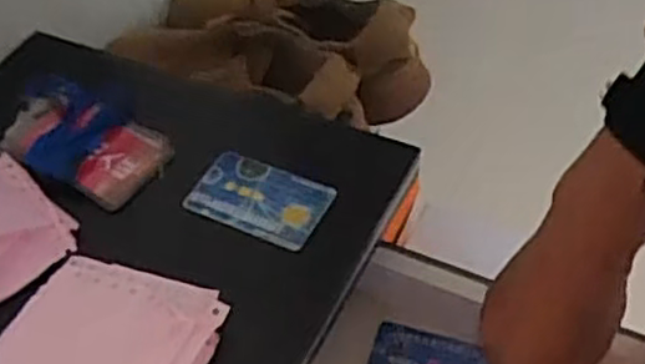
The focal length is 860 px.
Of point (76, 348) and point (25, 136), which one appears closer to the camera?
point (76, 348)

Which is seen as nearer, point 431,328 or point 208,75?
point 431,328

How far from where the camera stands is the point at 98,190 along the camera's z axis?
1.843 ft

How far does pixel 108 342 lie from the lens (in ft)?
1.524

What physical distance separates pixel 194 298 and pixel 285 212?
3.74 inches

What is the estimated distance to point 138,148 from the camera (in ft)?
1.895

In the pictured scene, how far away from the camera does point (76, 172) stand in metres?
0.557

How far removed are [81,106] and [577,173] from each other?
32.2 cm

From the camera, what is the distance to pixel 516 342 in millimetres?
480

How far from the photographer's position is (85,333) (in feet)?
1.544

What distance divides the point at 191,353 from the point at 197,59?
33.2 centimetres

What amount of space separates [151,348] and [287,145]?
21.2 cm

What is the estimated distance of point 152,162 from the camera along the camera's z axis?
577mm

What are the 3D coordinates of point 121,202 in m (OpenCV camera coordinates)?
(-0.133, 0.014, 0.564)

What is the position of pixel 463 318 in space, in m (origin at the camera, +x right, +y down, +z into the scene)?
(0.099, 0.096, 0.613)

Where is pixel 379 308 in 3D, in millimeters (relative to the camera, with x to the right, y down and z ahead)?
(40, 91, 623)

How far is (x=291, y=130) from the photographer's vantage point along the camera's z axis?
0.619 metres

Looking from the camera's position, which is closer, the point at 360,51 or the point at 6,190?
the point at 6,190

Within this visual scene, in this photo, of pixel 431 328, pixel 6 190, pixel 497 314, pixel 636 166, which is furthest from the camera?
pixel 431 328

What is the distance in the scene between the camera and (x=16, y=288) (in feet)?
1.650

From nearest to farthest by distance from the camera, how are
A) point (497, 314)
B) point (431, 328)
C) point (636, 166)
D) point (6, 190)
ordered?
point (636, 166)
point (497, 314)
point (6, 190)
point (431, 328)

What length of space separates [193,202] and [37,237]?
10.0 cm
